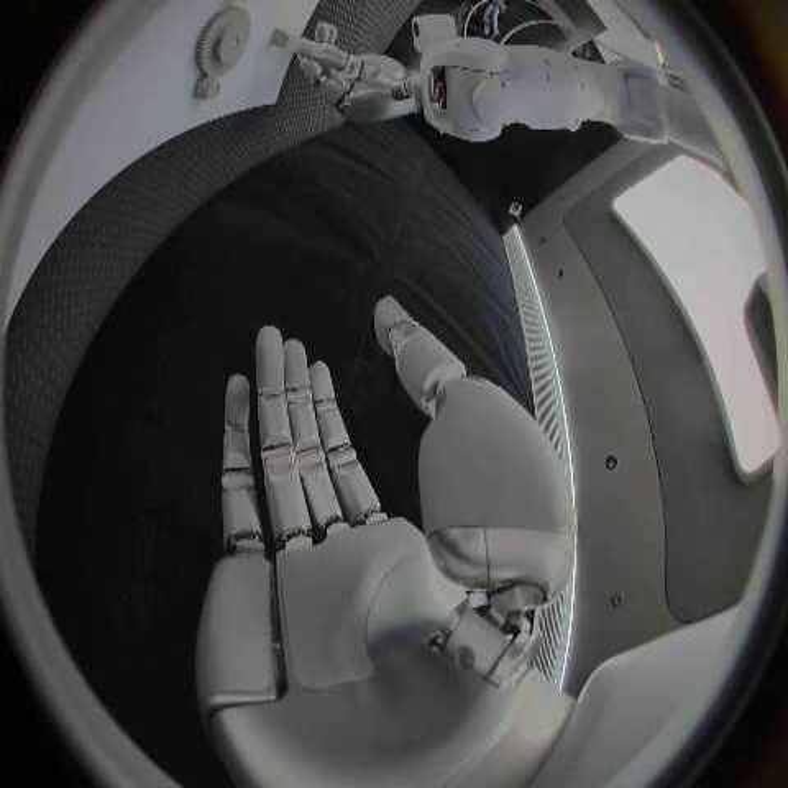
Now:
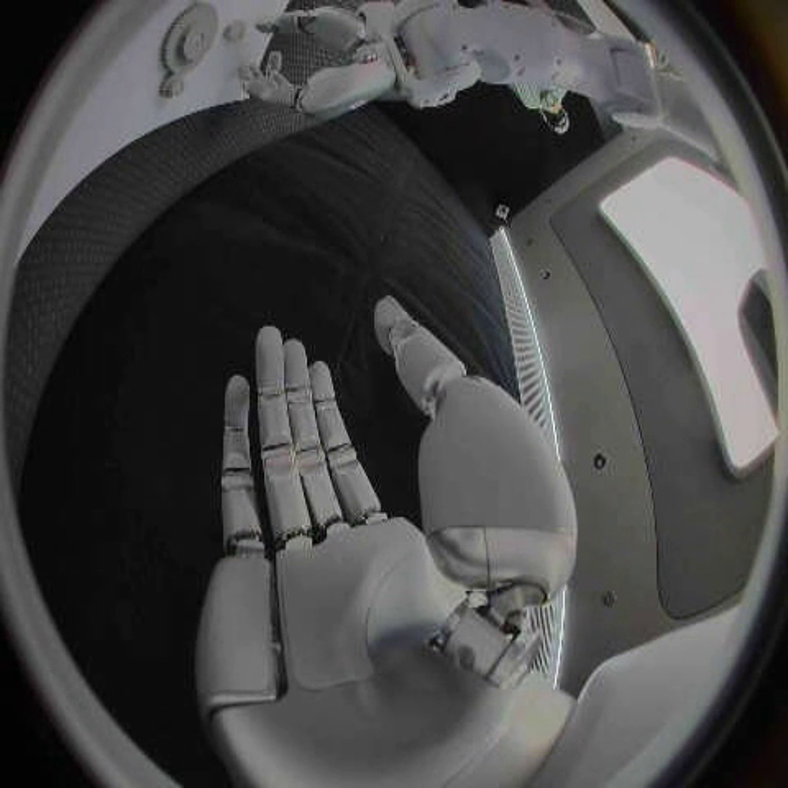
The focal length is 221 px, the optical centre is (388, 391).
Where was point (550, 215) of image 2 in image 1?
[563, 214]
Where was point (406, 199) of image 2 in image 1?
[420, 198]
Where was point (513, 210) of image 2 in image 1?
[525, 208]
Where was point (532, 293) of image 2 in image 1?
[545, 291]
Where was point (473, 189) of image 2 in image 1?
[486, 187]
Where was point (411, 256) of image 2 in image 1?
[425, 255]
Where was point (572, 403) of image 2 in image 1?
[584, 402]
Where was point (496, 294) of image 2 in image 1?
[509, 293]
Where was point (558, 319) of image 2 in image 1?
[571, 318]
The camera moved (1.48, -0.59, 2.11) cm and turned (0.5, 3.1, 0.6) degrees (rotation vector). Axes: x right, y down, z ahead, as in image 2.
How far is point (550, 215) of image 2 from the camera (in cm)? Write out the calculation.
In image 1: (563, 214)
Lens distortion: too large to triangulate
Estimated depth ~ 152.4 cm
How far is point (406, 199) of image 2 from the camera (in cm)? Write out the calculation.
In image 1: (420, 198)
Lens distortion: too large to triangulate
Estimated depth ~ 112.7 cm
